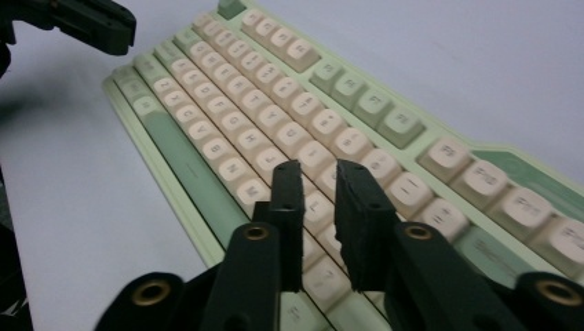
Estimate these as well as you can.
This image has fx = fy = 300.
1. Is the spot at pixel (329, 43) in excess of 60 cm from the lens?
No.
2. In this picture, how far from the camera is the spot at pixel (92, 298)? Tell me briefly.
Seen from the camera, the spot at pixel (92, 298) lies at a depth of 16.7 cm.
3. What distance separates the spot at pixel (557, 68) from the camera? Tell me briefly.
Looking through the camera, the spot at pixel (557, 68) is about 20.9 cm away.
4. What's the z-distance of the spot at pixel (462, 18) from the camera? Tell me briefly.
The spot at pixel (462, 18) appears at a camera distance of 25.1 cm.
5. Depth order question: does the spot at pixel (503, 86) come after the spot at pixel (367, 287) going away from the camera?
Yes.
6. Estimate the camera's range to the spot at pixel (369, 189). Tell me briefly.
The spot at pixel (369, 189) is at a depth of 8.2 cm.
